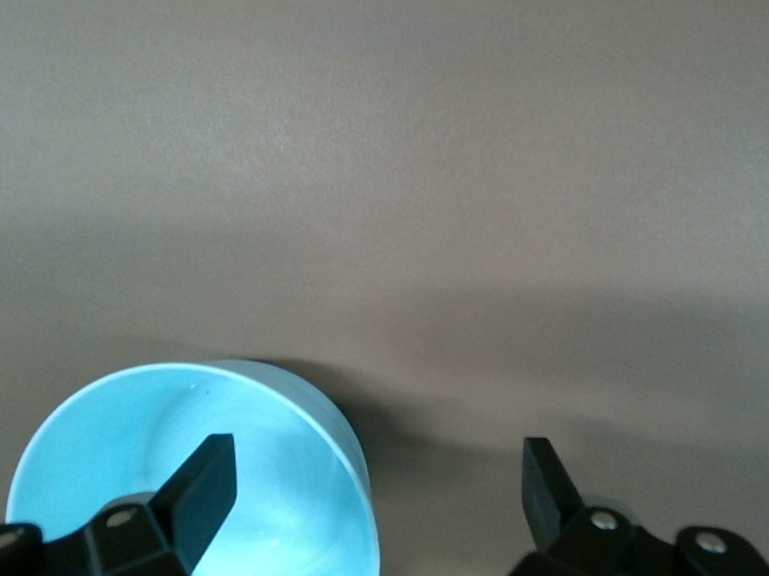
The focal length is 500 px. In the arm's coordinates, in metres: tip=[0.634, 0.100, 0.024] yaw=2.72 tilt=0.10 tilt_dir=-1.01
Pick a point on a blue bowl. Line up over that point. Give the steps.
Blue bowl: pixel (300, 521)
Where the gripper would land: (392, 422)
Offset right in the image ~ -0.036 m
Offset up in the image ~ -0.039 m
Image right, in the arm's axes = (cos(yaw), sin(yaw)) = (cos(2.72), sin(2.72)) = (-0.912, 0.409)
Image up, in the arm's axes = (-sin(yaw), cos(yaw)) = (-0.409, -0.912)
Move = offset right * image right + offset up * image up = -0.036 * (-0.912, 0.409) + (-0.039) * (-0.409, -0.912) = (0.049, 0.021) m
New position = tip + move = (0.634, 0.100) + (0.049, 0.021) = (0.683, 0.121) m
Length of the move = sqrt(0.049**2 + 0.021**2) = 0.053 m
Already lined up (within 0.02 m)? 0.053 >= 0.02, so no
